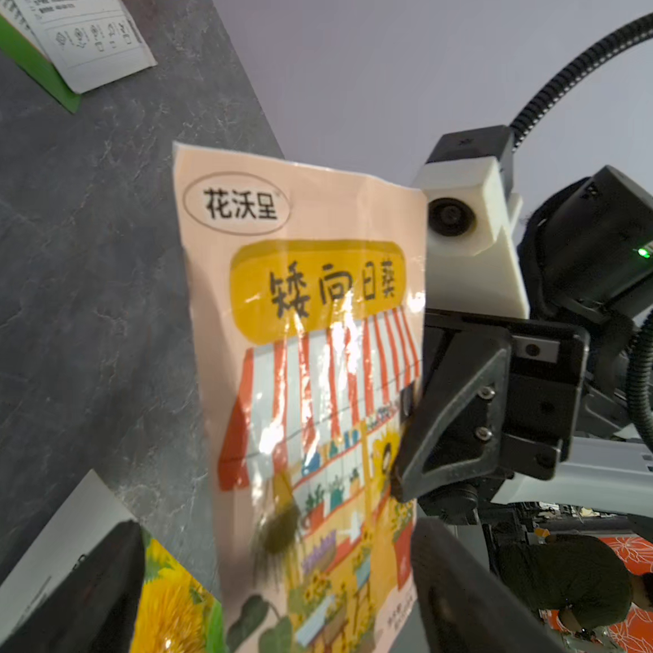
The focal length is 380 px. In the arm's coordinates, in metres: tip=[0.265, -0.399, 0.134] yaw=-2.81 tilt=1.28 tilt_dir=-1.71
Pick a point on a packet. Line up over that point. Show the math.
Packet: pixel (302, 240)
Going straight down, the gripper lands at: (271, 542)
Gap right in the image ≈ -0.031 m, ignoring height (the point only appears right of the landing spot because of the viewpoint)
Gap up in the image ≈ 0.055 m
Image right, in the arm's axes = (cos(yaw), sin(yaw)) = (cos(-2.81), sin(-2.81)) = (-0.946, -0.326)
Image up, in the arm's axes = (-sin(yaw), cos(yaw)) = (0.326, -0.946)
Move = gap right × image right + gap up × image up = -0.031 × (-0.946, -0.326) + 0.055 × (0.326, -0.946) = (0.047, -0.042) m
New position = tip + move = (0.265, -0.399) + (0.047, -0.042) = (0.312, -0.441) m
Length of the move = √(0.047² + (-0.042)²) = 0.063 m
Lined up before the move (within 0.02 m)? 0.063 ≥ 0.02, so no
